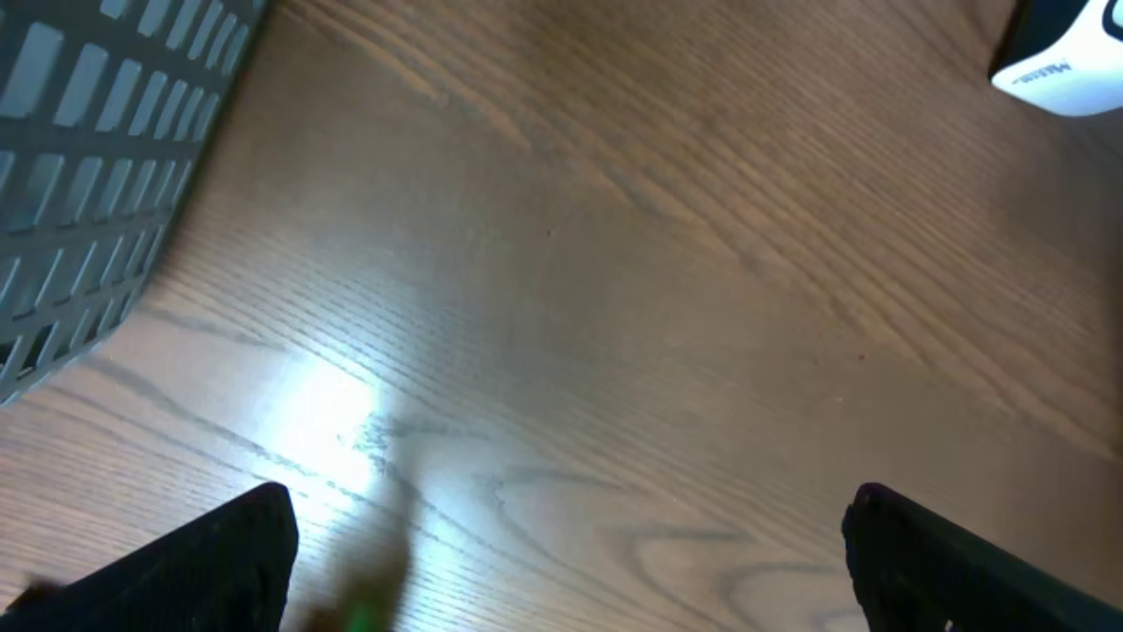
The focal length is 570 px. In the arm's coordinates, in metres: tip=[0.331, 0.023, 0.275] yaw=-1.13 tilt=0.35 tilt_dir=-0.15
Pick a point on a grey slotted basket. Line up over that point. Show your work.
Grey slotted basket: pixel (118, 67)
Where the gripper would land: (477, 295)
Error right in the picture ≈ -0.126 m
Error up in the picture ≈ 0.099 m
Picture right, in the arm's axes = (cos(yaw), sin(yaw)) = (cos(-1.13), sin(-1.13)) = (0.427, -0.904)
Picture up, in the arm's axes = (-sin(yaw), cos(yaw)) = (0.904, 0.427)
Move = error right · picture right + error up · picture up = -0.126 · (0.427, -0.904) + 0.099 · (0.904, 0.427) = (0.036, 0.156) m
Target = tip + move = (0.331, 0.023) + (0.036, 0.156) = (0.367, 0.179) m
Length of the move = √(0.036² + 0.156²) = 0.160 m
Lined up before the move (within 0.02 m)? 0.160 ≥ 0.02, so no
